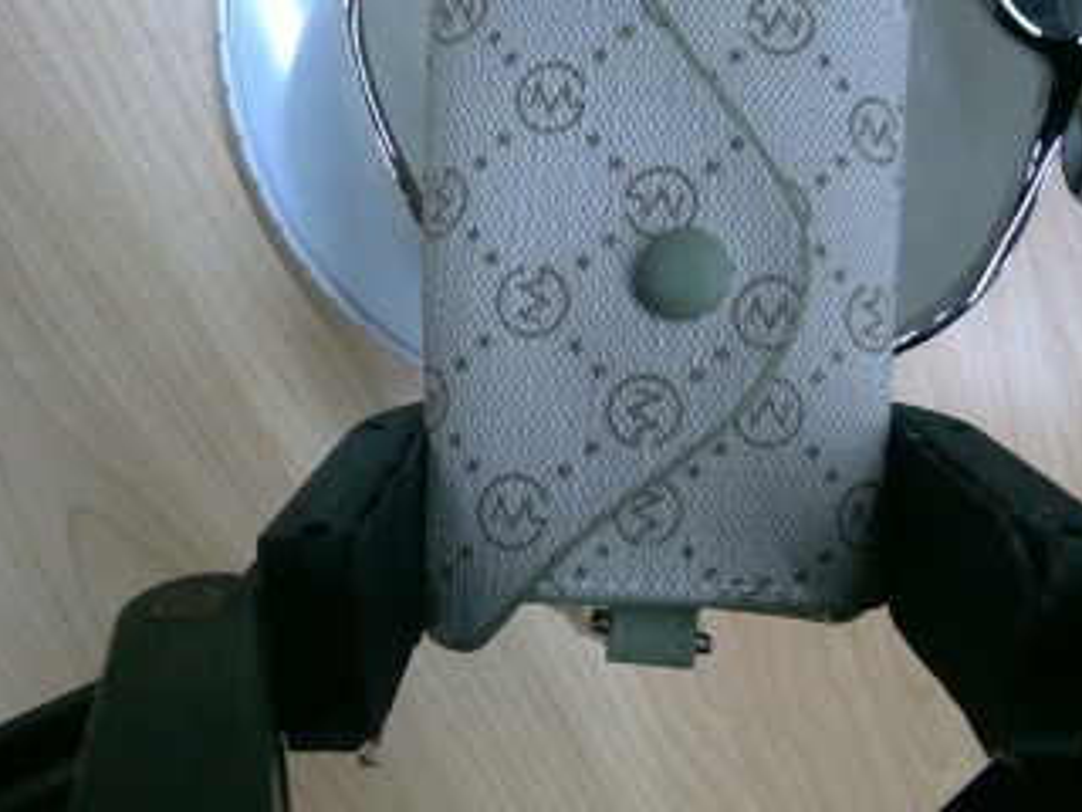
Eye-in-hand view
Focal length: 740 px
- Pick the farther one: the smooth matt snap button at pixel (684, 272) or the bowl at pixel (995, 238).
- The bowl.
